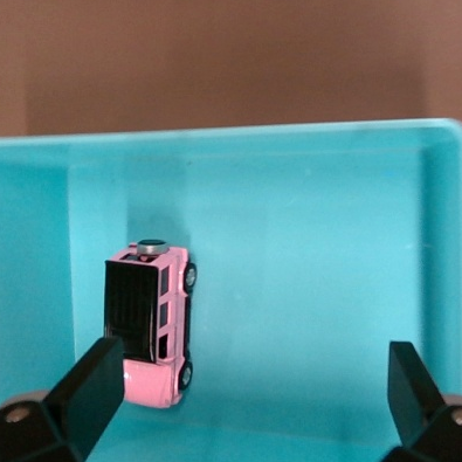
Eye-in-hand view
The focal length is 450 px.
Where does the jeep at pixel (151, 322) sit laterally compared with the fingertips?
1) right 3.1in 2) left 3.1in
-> 2) left 3.1in
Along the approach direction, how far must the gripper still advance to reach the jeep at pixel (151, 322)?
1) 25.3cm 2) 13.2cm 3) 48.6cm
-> 2) 13.2cm
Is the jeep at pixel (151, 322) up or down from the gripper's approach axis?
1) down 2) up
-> 1) down
